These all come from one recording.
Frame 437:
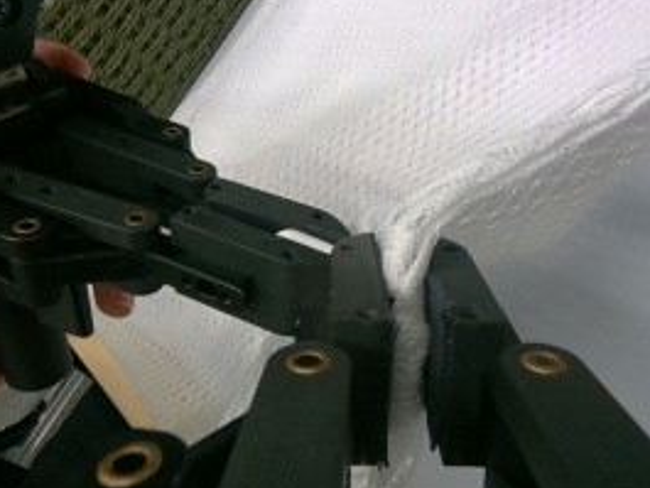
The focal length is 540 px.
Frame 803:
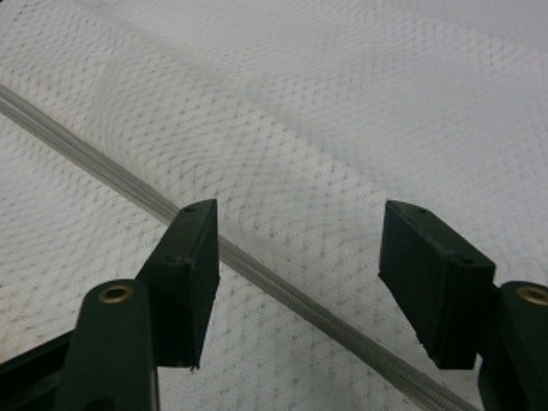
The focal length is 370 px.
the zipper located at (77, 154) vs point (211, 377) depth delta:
5.8 centimetres
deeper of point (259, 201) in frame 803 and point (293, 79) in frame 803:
Point (293, 79) in frame 803
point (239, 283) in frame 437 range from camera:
14.9 centimetres
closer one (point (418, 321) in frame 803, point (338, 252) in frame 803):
Point (418, 321) in frame 803
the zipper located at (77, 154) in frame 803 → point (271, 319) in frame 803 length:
13.1 centimetres
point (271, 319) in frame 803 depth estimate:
13.9 centimetres
